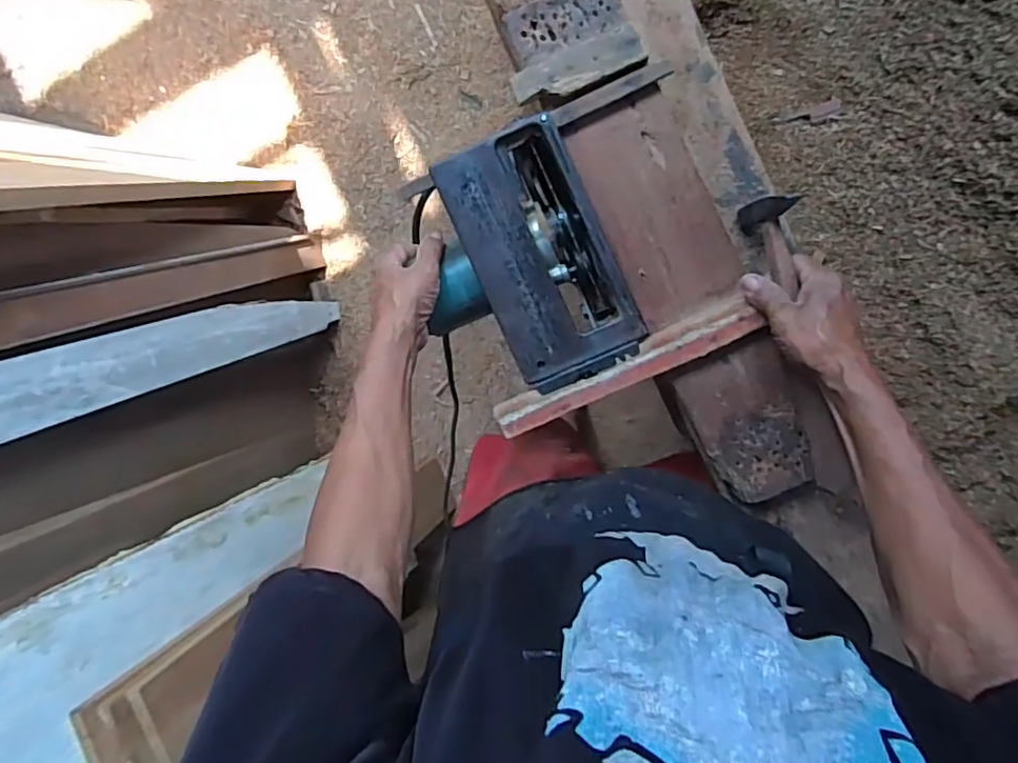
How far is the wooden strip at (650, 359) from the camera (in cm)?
61.9
